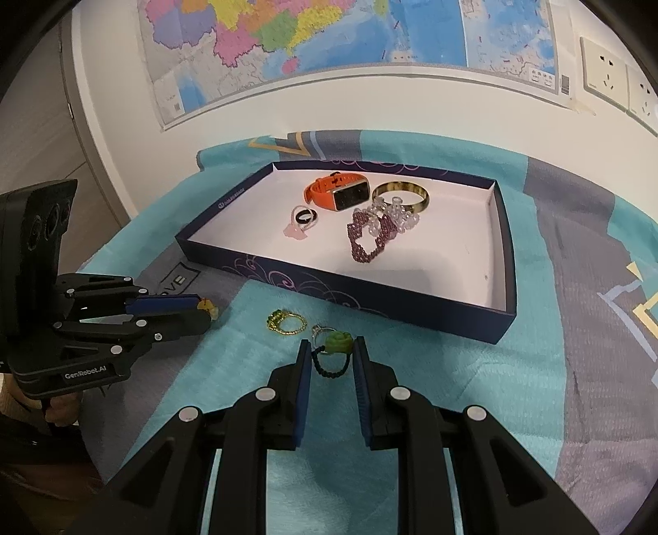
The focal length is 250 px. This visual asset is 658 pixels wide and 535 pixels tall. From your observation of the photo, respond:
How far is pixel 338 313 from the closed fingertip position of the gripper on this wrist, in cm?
4.3

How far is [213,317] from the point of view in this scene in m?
0.17

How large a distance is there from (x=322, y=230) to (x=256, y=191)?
13.1 cm

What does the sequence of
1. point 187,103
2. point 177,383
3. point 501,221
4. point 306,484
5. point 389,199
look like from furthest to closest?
point 187,103
point 389,199
point 501,221
point 177,383
point 306,484

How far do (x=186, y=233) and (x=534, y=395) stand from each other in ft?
1.10

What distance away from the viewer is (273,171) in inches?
13.21

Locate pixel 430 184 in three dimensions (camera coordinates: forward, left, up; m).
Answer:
(0.254, -0.112, 0.112)

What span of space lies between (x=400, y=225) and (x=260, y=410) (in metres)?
0.19

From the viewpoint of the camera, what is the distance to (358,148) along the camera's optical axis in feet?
1.16

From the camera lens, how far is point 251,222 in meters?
0.26

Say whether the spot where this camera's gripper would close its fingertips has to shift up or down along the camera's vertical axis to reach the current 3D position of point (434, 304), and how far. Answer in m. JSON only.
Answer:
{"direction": "up", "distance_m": 0.025}

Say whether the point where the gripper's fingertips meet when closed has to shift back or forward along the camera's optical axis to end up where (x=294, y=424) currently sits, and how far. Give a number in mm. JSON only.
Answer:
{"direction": "back", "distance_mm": 63}

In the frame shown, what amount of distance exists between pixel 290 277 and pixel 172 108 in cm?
69.6

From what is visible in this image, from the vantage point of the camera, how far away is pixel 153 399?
131 millimetres

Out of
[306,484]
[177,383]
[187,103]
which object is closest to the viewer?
[306,484]

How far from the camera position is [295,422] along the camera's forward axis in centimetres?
6.7

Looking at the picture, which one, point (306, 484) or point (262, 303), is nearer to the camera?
point (306, 484)

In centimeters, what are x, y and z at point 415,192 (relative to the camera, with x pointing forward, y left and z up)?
(26.2, -9.6, 10.2)

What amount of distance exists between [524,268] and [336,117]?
353 mm

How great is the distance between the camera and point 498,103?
0.22 metres

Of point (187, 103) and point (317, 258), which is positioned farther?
point (187, 103)

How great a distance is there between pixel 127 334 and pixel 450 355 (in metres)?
0.18

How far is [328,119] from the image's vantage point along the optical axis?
35.9 centimetres

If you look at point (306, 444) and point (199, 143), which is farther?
point (199, 143)

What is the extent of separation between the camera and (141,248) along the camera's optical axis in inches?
11.88

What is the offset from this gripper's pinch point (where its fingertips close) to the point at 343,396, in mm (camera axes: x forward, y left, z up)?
(1, -6, -26)

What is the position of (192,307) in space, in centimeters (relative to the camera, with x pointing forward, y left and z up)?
(16.2, 10.0, -1.8)
